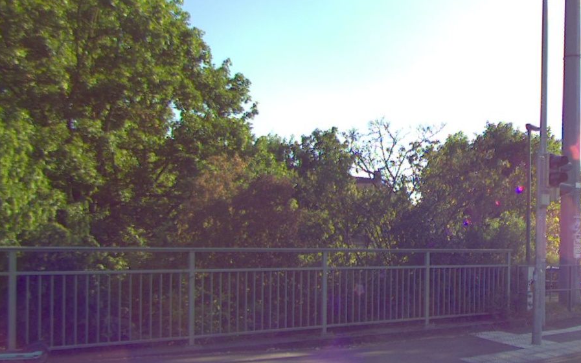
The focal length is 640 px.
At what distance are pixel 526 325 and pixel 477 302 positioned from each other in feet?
3.36

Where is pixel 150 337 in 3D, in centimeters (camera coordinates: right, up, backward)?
(-179, -197, -870)

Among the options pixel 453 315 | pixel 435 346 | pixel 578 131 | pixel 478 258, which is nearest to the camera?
pixel 435 346

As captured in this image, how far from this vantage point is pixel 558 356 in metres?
9.01

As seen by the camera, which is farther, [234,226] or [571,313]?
[571,313]

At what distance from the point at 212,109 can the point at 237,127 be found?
31.2 inches

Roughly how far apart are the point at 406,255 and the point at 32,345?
751 centimetres

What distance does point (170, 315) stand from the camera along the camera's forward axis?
8970mm

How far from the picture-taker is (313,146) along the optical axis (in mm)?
43395

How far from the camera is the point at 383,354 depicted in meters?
8.73

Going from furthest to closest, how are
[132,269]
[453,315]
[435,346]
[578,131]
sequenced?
1. [578,131]
2. [453,315]
3. [132,269]
4. [435,346]

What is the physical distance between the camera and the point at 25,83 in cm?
1317

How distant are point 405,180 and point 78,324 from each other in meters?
7.25

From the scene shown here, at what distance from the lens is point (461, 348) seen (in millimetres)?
9460

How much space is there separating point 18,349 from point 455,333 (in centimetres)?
658

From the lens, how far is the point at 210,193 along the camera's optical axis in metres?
11.2

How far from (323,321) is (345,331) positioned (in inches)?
15.6

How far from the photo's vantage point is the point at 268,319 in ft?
33.4

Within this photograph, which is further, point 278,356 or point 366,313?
point 366,313

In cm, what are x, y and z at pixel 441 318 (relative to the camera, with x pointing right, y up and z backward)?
(273, -239, -1128)

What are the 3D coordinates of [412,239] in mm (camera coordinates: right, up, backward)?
(2388, -1080, -12356)

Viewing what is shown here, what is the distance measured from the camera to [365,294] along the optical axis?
11.2 m

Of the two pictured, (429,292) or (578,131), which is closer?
(429,292)
